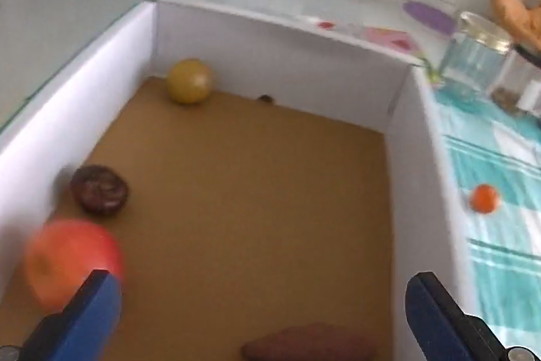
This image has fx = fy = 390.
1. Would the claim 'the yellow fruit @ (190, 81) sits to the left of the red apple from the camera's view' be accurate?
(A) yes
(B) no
(B)
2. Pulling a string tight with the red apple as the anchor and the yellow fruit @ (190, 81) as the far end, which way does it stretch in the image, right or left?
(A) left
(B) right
(B)
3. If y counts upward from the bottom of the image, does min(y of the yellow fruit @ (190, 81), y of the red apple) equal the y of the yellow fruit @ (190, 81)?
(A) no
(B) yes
(A)
